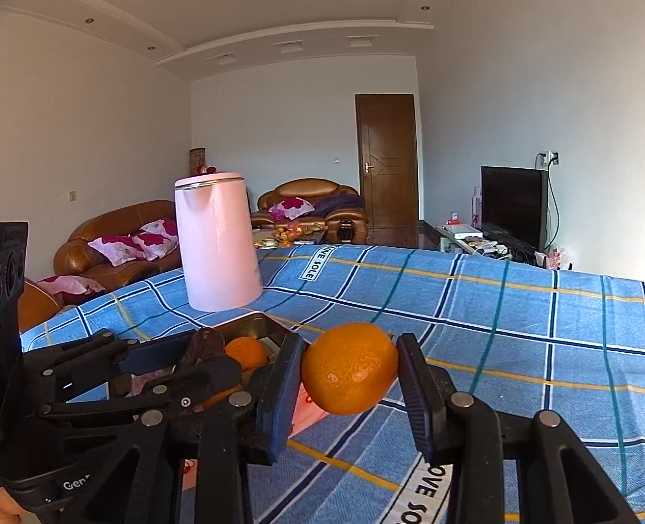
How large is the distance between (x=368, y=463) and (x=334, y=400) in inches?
5.15

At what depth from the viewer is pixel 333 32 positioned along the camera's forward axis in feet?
9.832

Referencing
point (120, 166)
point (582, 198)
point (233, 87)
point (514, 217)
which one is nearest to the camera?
point (582, 198)

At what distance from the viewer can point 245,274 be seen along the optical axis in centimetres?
48.2

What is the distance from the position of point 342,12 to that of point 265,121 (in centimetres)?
198.3

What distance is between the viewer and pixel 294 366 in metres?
0.100

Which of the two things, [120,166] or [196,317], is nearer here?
[196,317]

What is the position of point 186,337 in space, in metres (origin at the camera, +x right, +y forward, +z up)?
(-0.084, 0.168, -0.046)

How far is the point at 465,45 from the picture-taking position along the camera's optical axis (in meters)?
2.013

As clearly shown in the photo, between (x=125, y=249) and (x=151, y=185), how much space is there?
5.813 ft

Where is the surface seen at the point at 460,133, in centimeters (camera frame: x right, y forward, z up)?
(135.5, 259.9, 130.2)

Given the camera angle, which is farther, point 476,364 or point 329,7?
point 329,7

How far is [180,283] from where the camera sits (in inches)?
21.33

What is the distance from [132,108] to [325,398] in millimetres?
4128

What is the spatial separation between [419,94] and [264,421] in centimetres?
477.5

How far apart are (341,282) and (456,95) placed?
295.7 centimetres

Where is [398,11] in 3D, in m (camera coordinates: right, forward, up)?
(0.784, 2.466, 2.869)

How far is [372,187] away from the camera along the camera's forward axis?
14.282 ft

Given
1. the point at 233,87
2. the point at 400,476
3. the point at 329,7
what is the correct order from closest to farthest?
1. the point at 400,476
2. the point at 329,7
3. the point at 233,87

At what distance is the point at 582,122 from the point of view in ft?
3.026

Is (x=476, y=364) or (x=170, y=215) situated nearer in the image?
(x=476, y=364)

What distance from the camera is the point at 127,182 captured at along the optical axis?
295.7cm

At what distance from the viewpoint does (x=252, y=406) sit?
7.5 cm
